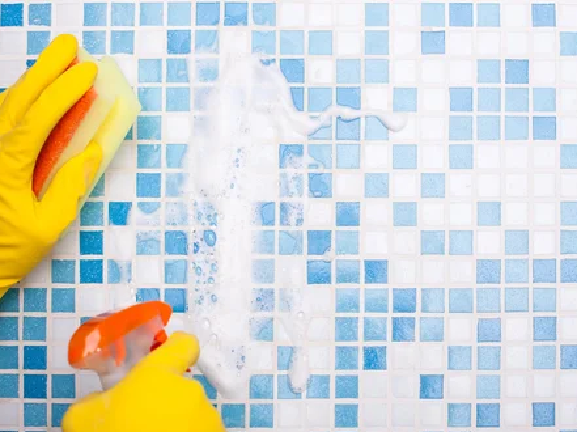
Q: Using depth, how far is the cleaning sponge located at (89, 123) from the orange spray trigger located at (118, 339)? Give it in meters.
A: ~0.175 m
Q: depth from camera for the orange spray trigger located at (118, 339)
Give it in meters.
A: ~0.740 m
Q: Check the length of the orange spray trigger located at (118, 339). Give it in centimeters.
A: ~8.4 cm
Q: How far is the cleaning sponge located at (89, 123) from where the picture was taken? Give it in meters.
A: ~0.786 m
